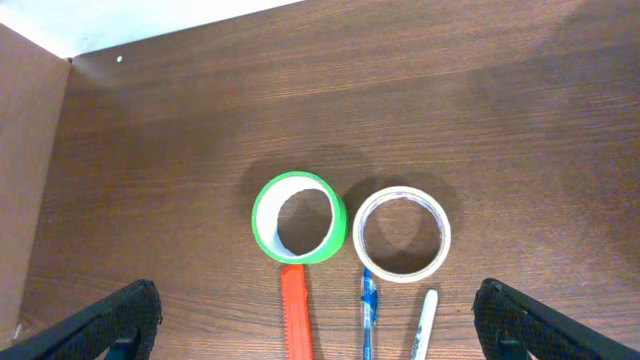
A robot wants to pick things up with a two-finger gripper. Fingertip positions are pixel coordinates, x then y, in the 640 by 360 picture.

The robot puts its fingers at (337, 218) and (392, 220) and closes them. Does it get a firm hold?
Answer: No

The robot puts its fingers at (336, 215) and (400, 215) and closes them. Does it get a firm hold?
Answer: No

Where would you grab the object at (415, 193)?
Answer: [[424, 225], [454, 213]]

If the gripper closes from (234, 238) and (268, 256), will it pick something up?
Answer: No

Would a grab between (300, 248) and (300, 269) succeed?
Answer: Yes

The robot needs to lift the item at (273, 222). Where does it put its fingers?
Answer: [[313, 198], [324, 172]]

